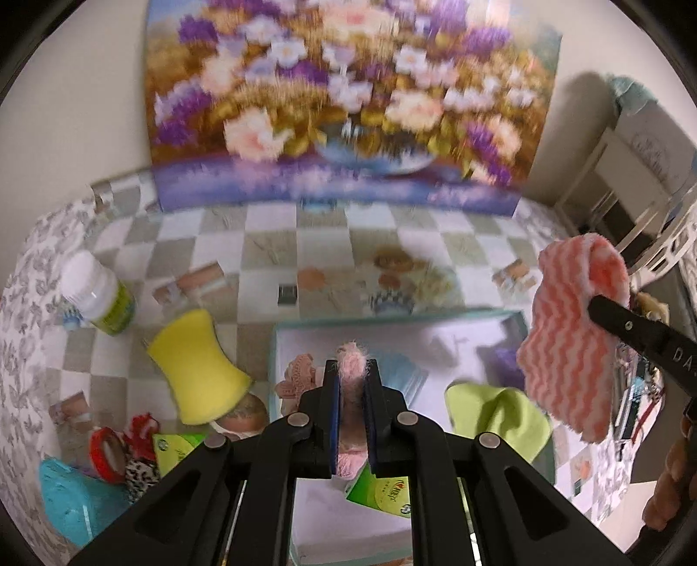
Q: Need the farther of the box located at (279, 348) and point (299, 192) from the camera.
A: point (299, 192)
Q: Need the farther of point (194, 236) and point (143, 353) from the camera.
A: point (194, 236)
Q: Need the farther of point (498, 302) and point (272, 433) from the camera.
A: point (498, 302)
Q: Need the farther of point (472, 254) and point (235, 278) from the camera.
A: point (472, 254)
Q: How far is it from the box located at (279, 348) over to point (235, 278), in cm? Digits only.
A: 10.2
